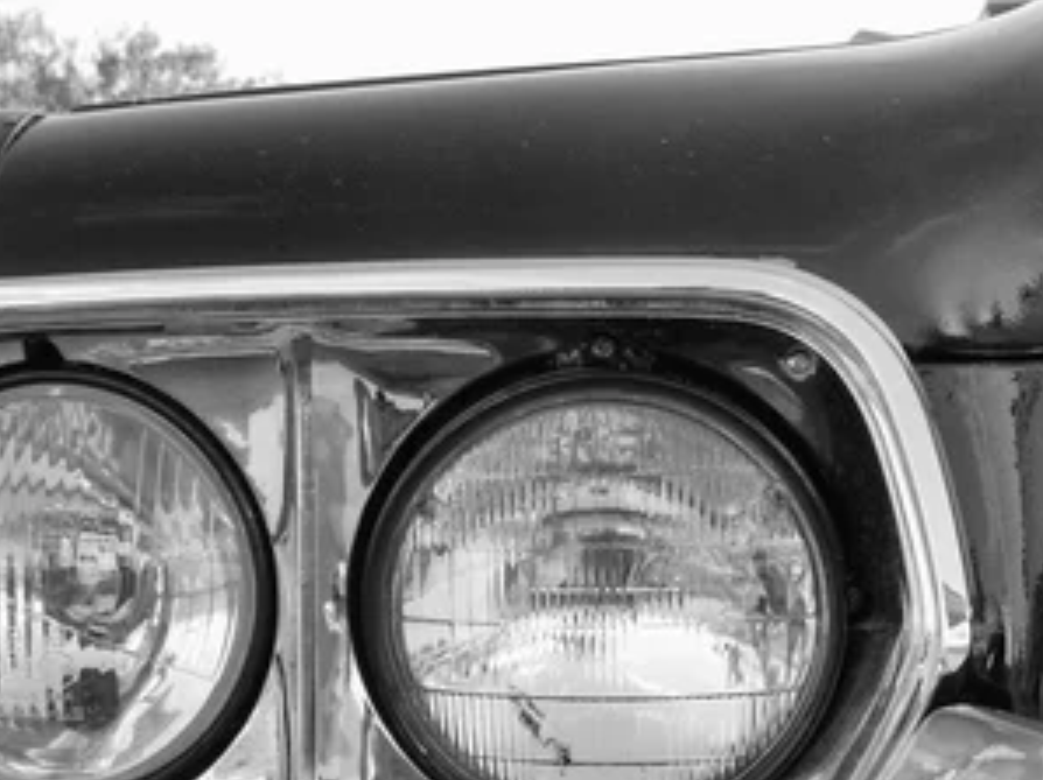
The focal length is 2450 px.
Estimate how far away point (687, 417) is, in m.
0.735
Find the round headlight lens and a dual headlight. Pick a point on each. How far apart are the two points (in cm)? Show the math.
Round headlight lens: pixel (596, 610), depth ≈ 74.2 cm
Dual headlight: pixel (467, 603), depth ≈ 75.2 cm
Offset in the image plane ≈ 3.8 cm
Depth offset = 75.2 - 74.2 = 1.0 cm
Total distance = √(offset in the image plane² + depth offset²) = √(3.8² + 1.0²) = 3.9 cm
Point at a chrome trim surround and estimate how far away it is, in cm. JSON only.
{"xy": [299, 585], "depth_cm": 76.6}
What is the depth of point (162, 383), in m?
0.775
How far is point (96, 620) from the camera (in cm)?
77.8
